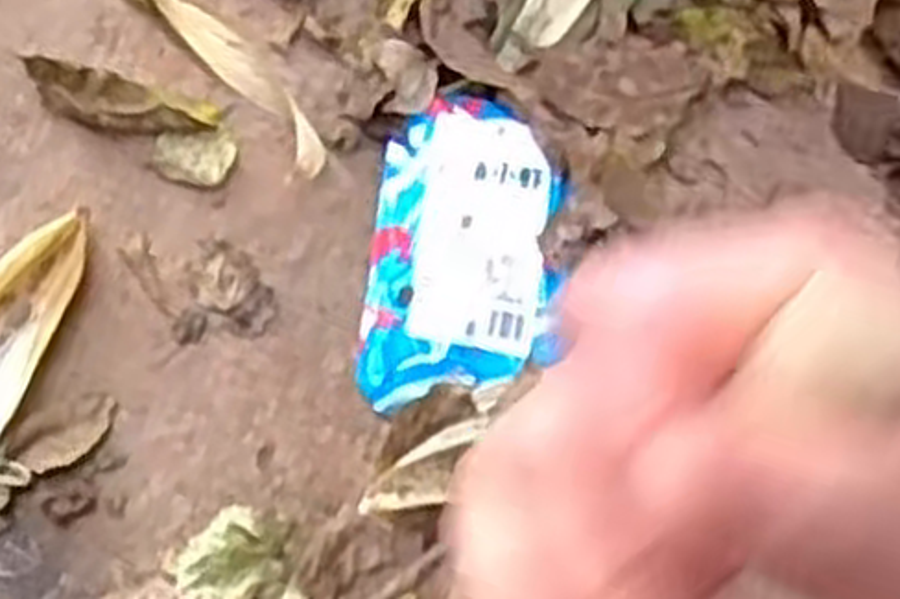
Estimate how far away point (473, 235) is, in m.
0.954
